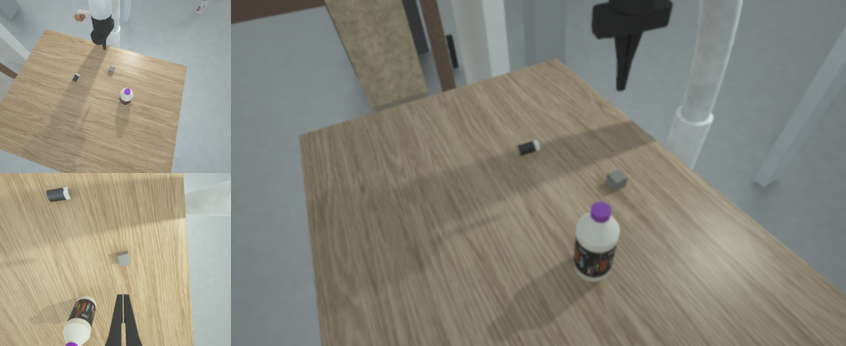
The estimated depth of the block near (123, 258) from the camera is 0.35 meters.
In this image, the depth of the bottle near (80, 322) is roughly 0.33 meters.
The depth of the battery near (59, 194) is 0.30 meters.
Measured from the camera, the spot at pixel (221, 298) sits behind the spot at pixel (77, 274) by 1.12 meters.
